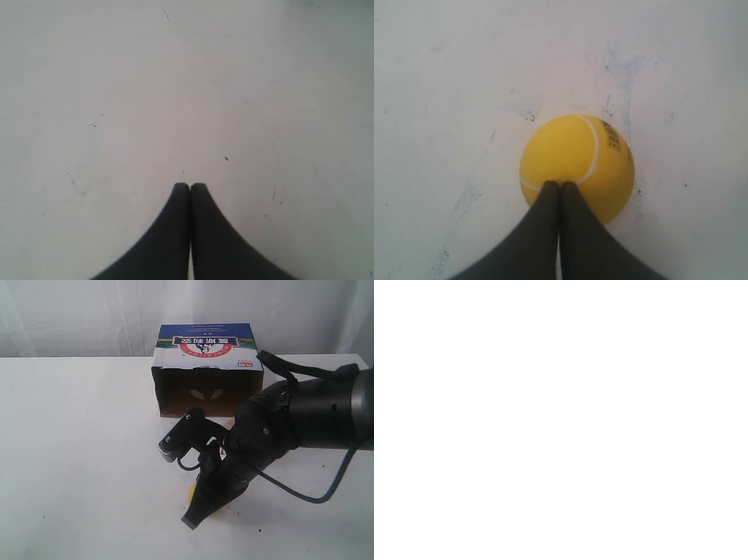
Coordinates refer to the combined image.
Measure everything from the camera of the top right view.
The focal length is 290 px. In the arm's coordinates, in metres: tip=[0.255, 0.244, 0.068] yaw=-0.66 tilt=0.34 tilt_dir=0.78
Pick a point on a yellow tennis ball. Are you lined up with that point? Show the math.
Yellow tennis ball: at (576, 157)
Spot straight below the gripper: (553, 178)
Error right in the image ≈ 0.009 m
Error up in the image ≈ 0.018 m
Image right, in the arm's axes = (cos(yaw), sin(yaw)) = (cos(-0.66), sin(-0.66)) = (0.790, -0.613)
Image up, in the arm's axes = (-sin(yaw), cos(yaw)) = (0.613, 0.790)
Move = error right × image right + error up × image up = 0.009 × (0.790, -0.613) + 0.018 × (0.613, 0.790) = (0.018, 0.009) m
Target = tip + move = (0.255, 0.244) + (0.018, 0.009) = (0.273, 0.253) m
Length of the move = √(0.018² + 0.009²) = 0.02012 m
Lined up (within 0.02 m)? 0.02012 ≥ 0.02, so no
